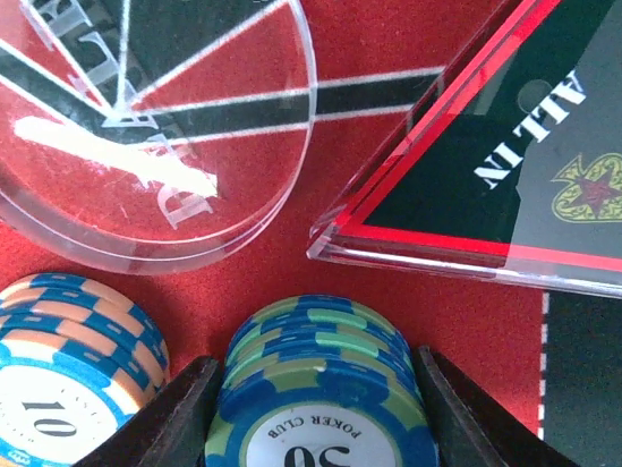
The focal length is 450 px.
I'd like the distance from the camera to point 295,396. Tell me briefly.

I'd say 7.1 centimeters.

Which of point 411,115 and point 428,348 is the camera farther from? Tell me briefly.

I think point 428,348.

distance from camera to point 121,161? Tell me briefly.

The camera is 7.2 centimeters from point 121,161.

